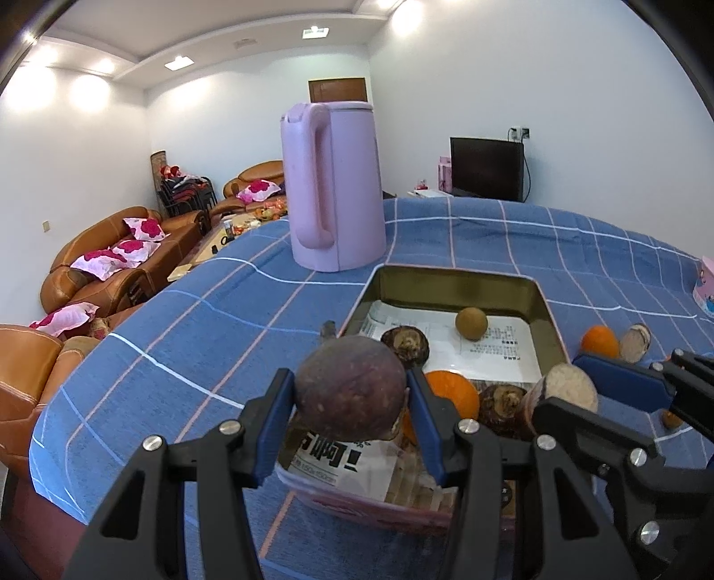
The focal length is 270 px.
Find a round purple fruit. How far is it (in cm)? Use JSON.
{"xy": [350, 386], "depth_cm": 9.6}
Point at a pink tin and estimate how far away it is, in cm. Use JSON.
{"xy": [451, 274], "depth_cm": 23.0}
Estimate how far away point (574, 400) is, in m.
0.077
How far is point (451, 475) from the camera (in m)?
0.063
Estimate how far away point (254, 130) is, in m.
3.262
